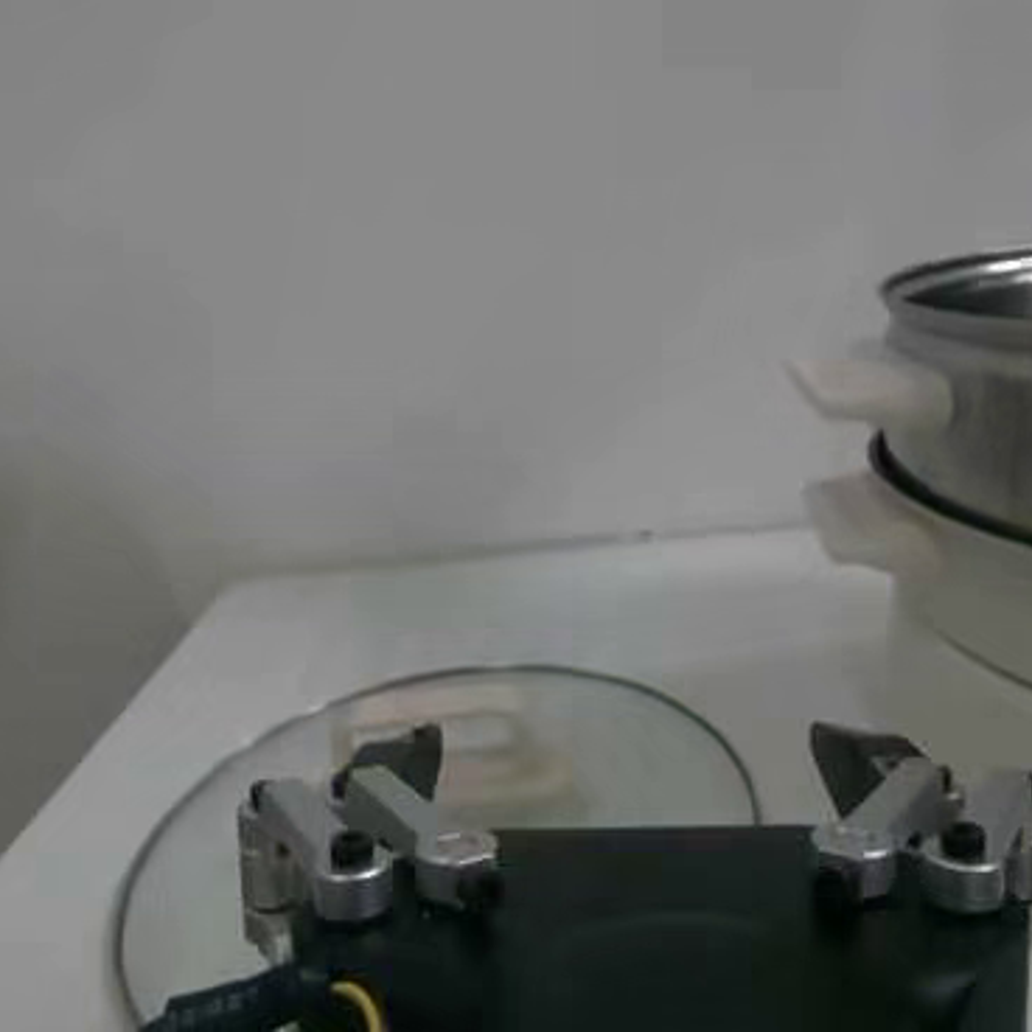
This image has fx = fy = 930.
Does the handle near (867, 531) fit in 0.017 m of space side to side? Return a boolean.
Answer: False
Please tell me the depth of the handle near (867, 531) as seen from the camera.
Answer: Around 0.363 m
